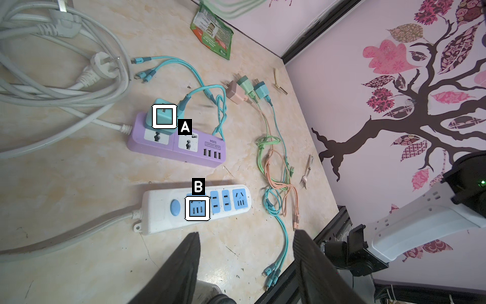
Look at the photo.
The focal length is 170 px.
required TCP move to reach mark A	Left 106 mm, then up 18 mm, then forward 157 mm
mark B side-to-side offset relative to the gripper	Left 73 mm
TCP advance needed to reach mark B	134 mm
